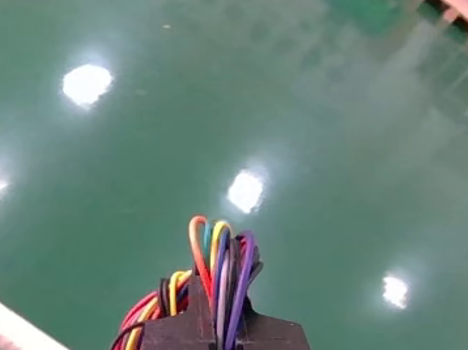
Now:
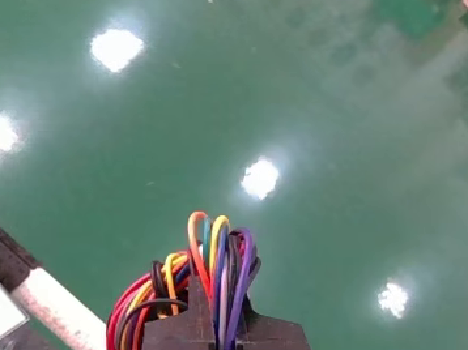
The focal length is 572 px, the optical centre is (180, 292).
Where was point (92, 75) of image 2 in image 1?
[63, 113]
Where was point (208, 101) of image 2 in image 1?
[177, 123]
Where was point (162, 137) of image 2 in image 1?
[136, 164]
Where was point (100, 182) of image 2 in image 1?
[79, 215]
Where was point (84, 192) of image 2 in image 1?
[65, 227]
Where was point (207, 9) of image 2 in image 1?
[166, 35]
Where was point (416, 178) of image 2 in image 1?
[394, 169]
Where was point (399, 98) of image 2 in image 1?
[367, 95]
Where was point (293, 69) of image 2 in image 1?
[258, 81]
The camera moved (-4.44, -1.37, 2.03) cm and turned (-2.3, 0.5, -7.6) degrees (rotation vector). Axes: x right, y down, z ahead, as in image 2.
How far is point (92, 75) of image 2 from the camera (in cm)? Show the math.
Match in image 1: (63, 113)
Lens distortion: small
Without the rotation = (63, 113) rotated by (2.3, -0.5, 7.6) degrees = (83, 73)
Disparity in x = 83 - 92 = -9 px, too small to triangulate
Depth ≈ 192.4 cm
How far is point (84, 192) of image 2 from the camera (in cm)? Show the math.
Match in image 1: (65, 227)
Lens distortion: small
Without the rotation = (65, 227) rotated by (2.3, -0.5, 7.6) degrees = (70, 188)
Disparity in x = 70 - 84 = -14 px
Pixels from centre = 70 - 180 = -110 px
Depth = (focal length * move right - pixels from centre * move ahead) / disparity = (572 * (-4.44) - (-110) * 2.03) / (-14) = (-2539.68 - (-223.3)) / (-14) = -2316.38 / (-14) = 165.5 cm
